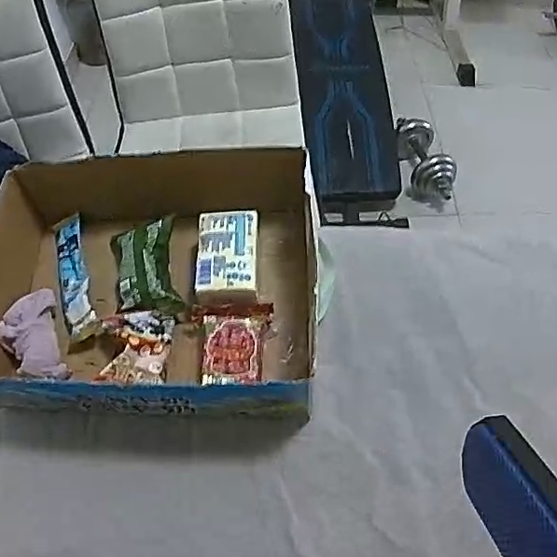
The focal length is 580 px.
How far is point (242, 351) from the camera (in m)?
0.563
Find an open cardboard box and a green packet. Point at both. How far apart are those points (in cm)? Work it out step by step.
Open cardboard box: at (132, 176), depth ≈ 63.7 cm
Green packet: at (144, 265), depth ≈ 61.5 cm
Offset across the image ≈ 10.0 cm
Depth offset = 63.7 - 61.5 = 2.2 cm
Straight-line distance = √(offset across the image² + depth offset²) = √(10.0² + 2.2²) = 10.2 cm
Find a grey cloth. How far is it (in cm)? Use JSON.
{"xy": [229, 554], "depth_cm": 47.2}
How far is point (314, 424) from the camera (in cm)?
53.3
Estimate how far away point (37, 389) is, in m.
0.509
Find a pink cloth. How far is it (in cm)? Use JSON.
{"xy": [32, 334], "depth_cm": 58.6}
